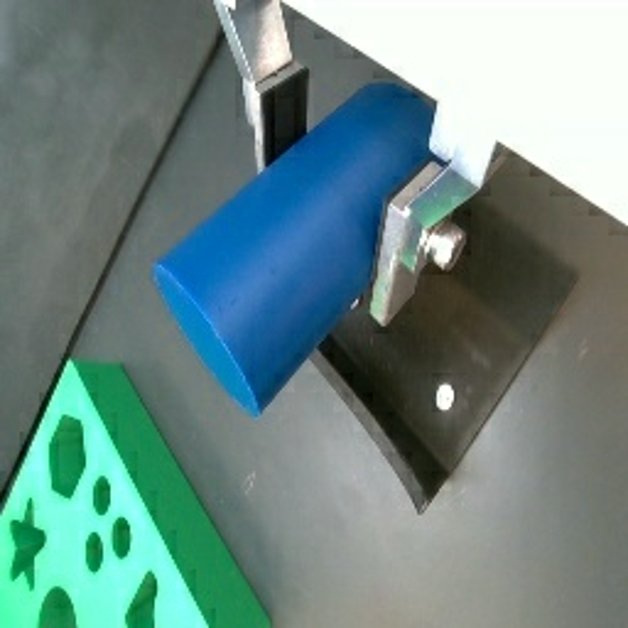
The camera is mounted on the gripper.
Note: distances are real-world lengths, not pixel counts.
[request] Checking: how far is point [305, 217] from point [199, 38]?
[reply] Estimated: 29.3 cm.
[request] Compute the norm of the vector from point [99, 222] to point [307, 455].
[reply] Estimated: 27.1 cm.
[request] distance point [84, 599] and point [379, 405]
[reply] Best guess: 25.1 cm.
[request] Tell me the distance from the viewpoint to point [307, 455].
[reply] 27.1 cm or so.
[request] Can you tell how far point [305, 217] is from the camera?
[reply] Close to 12.6 cm.
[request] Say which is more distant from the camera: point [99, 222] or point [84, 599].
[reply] Looks like point [99, 222].
